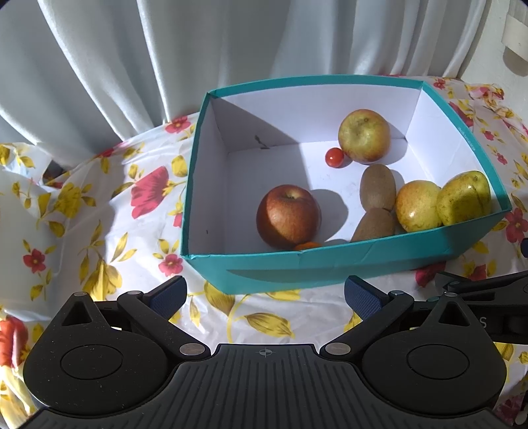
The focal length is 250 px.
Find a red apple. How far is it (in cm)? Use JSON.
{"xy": [288, 213], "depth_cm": 22.4}
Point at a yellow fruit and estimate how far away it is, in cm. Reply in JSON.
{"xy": [464, 198], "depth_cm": 16.2}
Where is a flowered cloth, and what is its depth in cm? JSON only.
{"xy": [99, 230], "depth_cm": 31.0}
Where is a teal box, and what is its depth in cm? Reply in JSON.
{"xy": [264, 134], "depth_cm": 32.5}
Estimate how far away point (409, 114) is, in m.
0.288
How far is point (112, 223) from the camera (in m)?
0.313
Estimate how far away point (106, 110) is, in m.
0.307
